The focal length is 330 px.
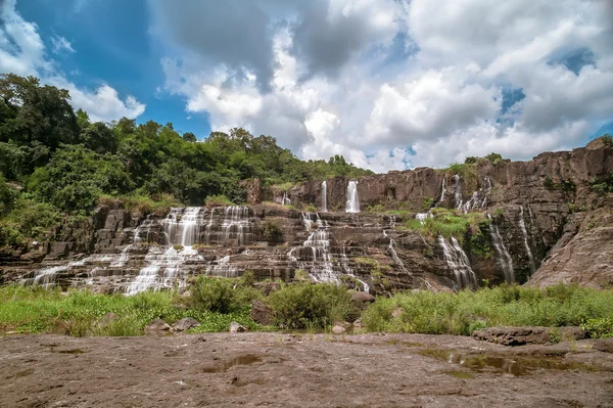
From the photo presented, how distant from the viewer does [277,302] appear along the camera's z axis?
34.0 feet

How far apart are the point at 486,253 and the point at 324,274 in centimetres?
1185

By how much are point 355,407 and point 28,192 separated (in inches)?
1193

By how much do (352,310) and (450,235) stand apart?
13512 mm

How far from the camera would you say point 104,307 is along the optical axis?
10.1 metres

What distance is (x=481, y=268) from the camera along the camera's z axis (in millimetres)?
21719

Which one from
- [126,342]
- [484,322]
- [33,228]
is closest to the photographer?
[126,342]

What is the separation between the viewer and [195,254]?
20312 millimetres

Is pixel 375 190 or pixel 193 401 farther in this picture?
pixel 375 190

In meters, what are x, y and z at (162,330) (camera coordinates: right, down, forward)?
(-3.89, 3.43, 8.98)

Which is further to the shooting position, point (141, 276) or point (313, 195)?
point (313, 195)

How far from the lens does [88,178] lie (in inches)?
1057

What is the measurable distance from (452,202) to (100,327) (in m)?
29.5

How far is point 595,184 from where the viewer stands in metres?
24.8

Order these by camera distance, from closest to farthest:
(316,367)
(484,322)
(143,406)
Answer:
(143,406)
(316,367)
(484,322)

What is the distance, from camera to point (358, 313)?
1192cm

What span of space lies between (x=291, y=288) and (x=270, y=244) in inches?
518

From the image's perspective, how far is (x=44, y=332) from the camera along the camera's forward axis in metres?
7.22

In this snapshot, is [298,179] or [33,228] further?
[298,179]

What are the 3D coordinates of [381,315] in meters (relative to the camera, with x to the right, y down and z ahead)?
(2.22, 3.29, 9.80)

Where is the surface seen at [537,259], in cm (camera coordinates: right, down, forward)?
(1608, 383, 2302)

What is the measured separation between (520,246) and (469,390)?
23.7 metres

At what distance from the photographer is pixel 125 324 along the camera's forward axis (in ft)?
24.4
